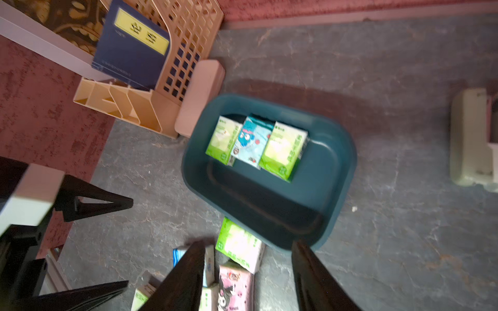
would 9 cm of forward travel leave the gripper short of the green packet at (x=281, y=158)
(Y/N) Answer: Y.
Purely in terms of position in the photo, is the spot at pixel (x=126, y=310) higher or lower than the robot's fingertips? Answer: The spot at pixel (x=126, y=310) is lower in the photo.
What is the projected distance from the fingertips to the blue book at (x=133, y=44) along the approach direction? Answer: It's 34 cm.
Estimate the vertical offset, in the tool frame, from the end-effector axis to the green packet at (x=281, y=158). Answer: Move the gripper 4 cm down.
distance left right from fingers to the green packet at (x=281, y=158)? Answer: Something like 5 cm to the right.
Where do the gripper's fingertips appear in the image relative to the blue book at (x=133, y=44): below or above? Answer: In the image, the gripper's fingertips are below the blue book at (x=133, y=44).
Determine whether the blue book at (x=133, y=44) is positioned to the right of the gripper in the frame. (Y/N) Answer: N.
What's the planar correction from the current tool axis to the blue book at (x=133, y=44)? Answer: Move the gripper 23 cm to the left and 11 cm up.
